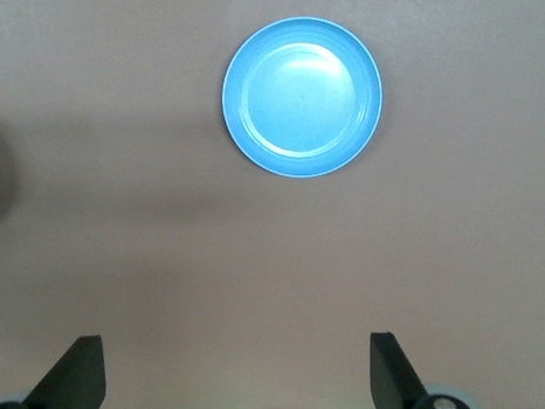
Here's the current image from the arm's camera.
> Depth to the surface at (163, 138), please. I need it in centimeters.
59.1 centimeters
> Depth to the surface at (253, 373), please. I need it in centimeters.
69.0 centimeters
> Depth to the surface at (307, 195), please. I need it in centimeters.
61.0 centimeters
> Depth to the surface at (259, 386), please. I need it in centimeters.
69.6 centimeters
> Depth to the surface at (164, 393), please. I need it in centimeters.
70.4 centimeters
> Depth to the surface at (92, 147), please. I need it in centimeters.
59.7 centimeters
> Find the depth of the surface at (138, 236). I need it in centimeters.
63.2 centimeters
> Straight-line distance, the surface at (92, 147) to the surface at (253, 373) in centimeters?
40.1 centimeters
